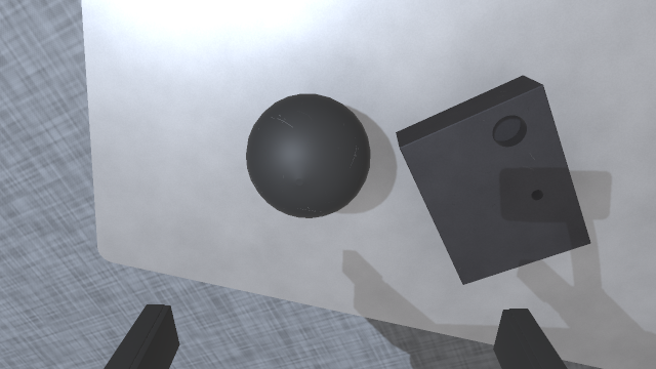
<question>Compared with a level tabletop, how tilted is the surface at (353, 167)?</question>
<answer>49°.</answer>
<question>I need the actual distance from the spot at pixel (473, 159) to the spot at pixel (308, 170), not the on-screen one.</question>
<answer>9 cm.</answer>
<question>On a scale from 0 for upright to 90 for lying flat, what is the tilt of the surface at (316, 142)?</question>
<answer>54°.</answer>
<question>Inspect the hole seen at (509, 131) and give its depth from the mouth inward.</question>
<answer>1 cm.</answer>
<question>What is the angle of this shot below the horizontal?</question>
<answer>65°.</answer>
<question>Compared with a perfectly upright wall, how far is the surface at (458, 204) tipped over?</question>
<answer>90°.</answer>
